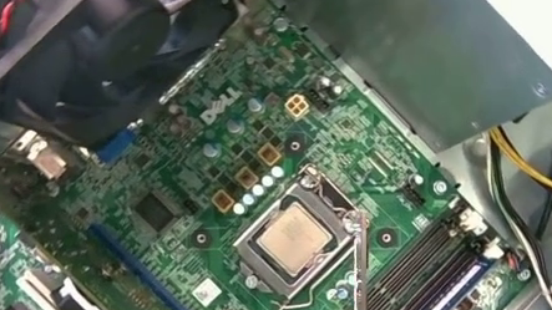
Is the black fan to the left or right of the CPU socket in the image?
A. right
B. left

B

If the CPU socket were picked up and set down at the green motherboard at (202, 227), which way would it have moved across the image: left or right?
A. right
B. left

B

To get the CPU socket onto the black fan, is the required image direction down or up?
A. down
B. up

B

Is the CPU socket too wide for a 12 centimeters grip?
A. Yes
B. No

B

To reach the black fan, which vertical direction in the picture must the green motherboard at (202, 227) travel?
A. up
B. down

A

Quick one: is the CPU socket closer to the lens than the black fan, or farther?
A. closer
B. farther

B

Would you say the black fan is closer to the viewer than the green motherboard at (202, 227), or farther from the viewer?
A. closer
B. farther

A

